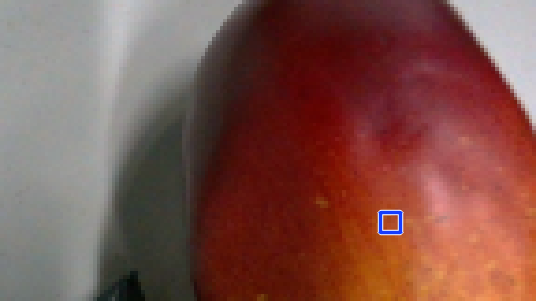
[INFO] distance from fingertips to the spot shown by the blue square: 44 mm
